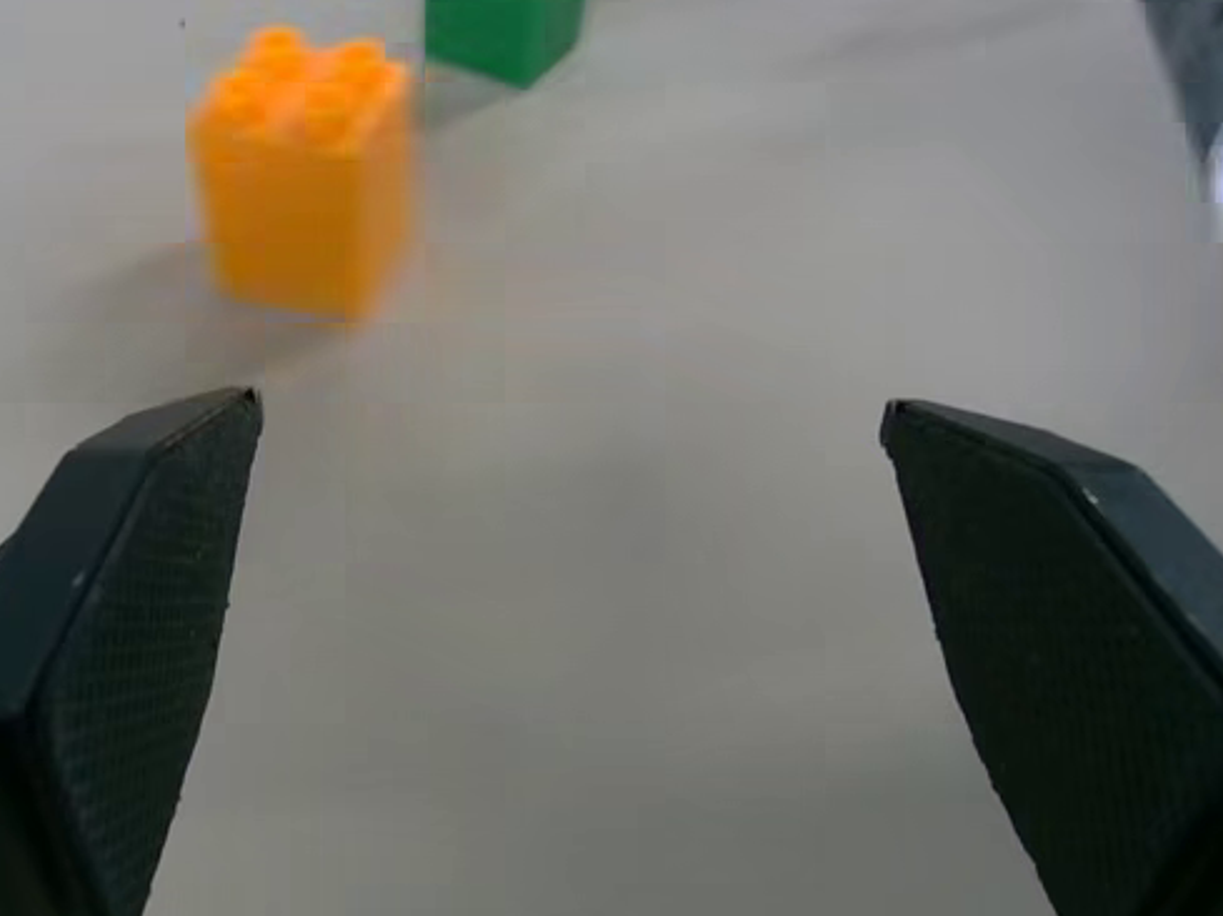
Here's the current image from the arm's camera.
1. Check whether the width of the orange-yellow cube is under 2 cm. Answer yes or no.
no
